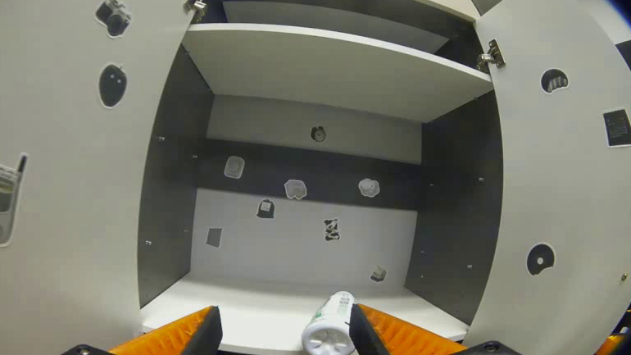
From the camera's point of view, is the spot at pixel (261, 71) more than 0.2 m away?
Yep
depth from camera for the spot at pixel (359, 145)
0.588 m
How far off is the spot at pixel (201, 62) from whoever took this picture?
0.385 m
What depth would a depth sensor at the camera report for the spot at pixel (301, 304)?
0.413 m
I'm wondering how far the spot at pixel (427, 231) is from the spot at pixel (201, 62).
0.574 m
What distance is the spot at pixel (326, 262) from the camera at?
0.542 m
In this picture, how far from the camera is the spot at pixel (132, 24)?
0.159 m
